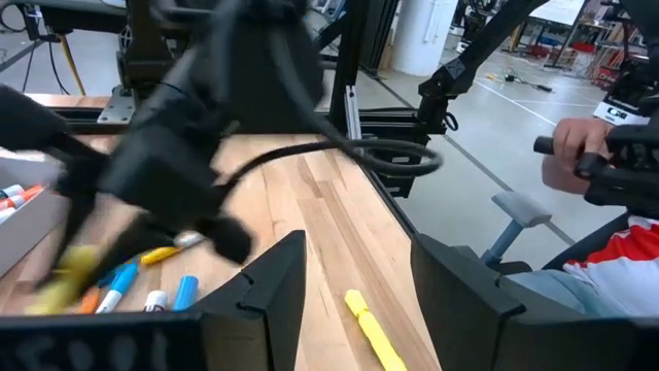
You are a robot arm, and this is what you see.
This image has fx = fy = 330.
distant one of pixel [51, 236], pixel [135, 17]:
Pixel [135, 17].
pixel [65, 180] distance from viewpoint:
0.210 m.
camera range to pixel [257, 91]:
0.188 m.
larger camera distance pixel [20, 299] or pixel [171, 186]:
Pixel [20, 299].
